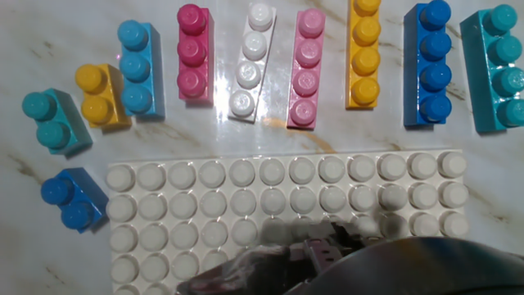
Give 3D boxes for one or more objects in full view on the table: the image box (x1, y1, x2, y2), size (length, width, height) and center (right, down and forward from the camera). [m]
pink toy brick: [177, 4, 215, 106], [0.095, 0.034, 0.058], [-0.068, -0.094, 0.398] m
blue toy brick: [118, 20, 165, 119], [0.095, 0.032, 0.057], [-0.125, -0.078, 0.398] m
blue toy brick: [41, 168, 108, 234], [0.064, 0.034, 0.055], [-0.191, 0.054, 0.396] m
white building block baseplate: [228, 2, 277, 123], [0.123, 0.032, 0.038], [-0.011, -0.090, 0.408] m
pink toy brick: [287, 9, 326, 129], [0.124, 0.031, 0.039], [0.048, -0.082, 0.408] m

